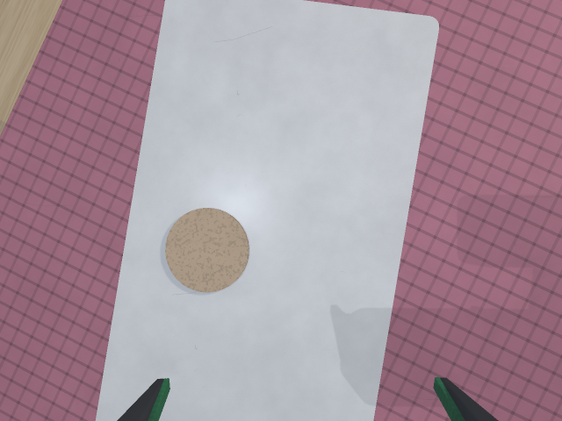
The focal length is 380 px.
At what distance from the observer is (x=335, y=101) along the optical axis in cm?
38.4

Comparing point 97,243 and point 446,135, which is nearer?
point 446,135

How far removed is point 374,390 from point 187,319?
0.666 ft

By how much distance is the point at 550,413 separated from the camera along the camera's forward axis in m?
0.366

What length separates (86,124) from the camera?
1.321 feet

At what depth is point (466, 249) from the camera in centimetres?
37.3

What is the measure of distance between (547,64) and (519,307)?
240mm

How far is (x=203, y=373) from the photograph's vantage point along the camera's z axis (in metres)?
0.391

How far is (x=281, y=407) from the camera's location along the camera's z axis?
385 mm

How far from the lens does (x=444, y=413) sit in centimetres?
37.4

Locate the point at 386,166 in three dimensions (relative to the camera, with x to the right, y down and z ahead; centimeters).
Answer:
(10.6, -4.5, 37.9)

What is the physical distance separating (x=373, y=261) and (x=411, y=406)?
14.8cm

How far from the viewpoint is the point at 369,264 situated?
0.380 m

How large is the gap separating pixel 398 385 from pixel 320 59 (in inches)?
13.32

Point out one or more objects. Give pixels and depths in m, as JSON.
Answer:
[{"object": "coaster", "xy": [206, 250], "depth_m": 0.388}]

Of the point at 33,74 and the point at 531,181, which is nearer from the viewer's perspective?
the point at 531,181

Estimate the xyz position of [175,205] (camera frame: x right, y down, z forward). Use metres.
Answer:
(-0.111, -0.005, 0.395)
